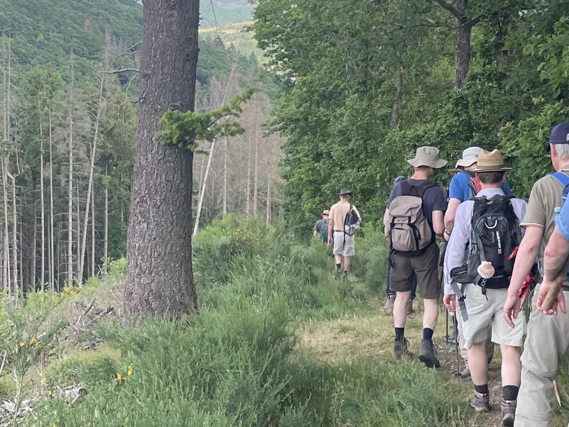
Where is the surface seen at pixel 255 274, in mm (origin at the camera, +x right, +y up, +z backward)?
(-455, -981, -11932)

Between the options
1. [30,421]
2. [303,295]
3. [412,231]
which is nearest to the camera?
[30,421]

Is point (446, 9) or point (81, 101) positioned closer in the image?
point (446, 9)

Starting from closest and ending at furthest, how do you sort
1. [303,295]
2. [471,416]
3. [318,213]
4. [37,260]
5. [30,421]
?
[30,421], [471,416], [303,295], [318,213], [37,260]

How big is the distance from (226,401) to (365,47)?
1775 centimetres

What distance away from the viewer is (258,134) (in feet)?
240

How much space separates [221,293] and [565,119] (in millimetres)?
5347

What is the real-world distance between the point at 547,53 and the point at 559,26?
62cm

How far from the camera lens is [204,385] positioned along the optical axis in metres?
5.23

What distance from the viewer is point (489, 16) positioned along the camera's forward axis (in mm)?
10499

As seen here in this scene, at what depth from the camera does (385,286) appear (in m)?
12.0

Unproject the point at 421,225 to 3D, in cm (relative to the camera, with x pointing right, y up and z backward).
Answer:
(140, -12, -740)

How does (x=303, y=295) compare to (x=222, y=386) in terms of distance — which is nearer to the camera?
(x=222, y=386)

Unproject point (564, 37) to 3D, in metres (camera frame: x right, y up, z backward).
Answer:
(2.60, 1.63, -6.67)

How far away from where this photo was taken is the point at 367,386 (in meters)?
6.13

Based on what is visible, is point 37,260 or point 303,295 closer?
point 303,295

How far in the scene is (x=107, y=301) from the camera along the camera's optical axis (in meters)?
10.5

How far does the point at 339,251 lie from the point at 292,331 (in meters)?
7.87

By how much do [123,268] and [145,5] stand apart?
8.60 metres

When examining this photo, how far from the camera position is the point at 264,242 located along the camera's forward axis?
1555 centimetres

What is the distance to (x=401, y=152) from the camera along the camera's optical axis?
1682cm

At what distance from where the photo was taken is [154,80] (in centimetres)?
779

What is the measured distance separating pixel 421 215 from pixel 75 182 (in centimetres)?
6664
